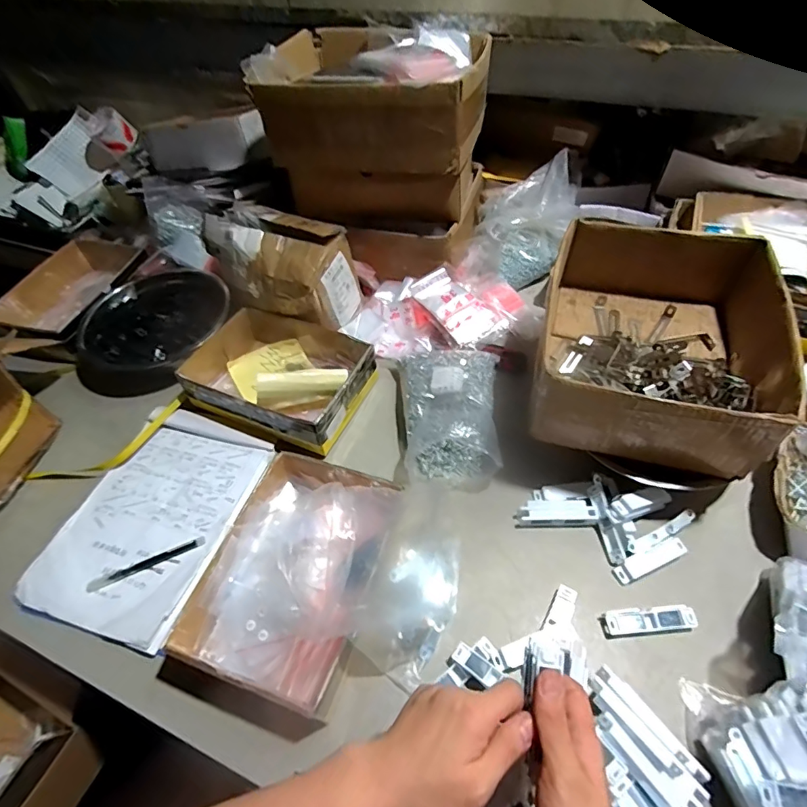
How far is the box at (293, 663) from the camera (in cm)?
53.5
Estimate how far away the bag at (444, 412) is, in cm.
67.8
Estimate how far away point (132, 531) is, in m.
0.633
